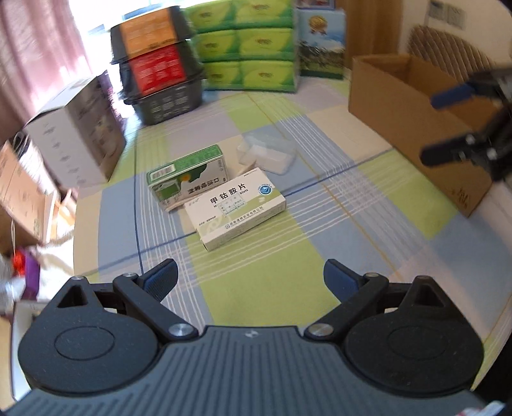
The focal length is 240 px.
At its longest, the cardboard box at pixel (240, 204) measures roughly 11.9 centimeters.
From where the picture was taken, the white carton at pixel (77, 135) is about 31.4 centimeters away.
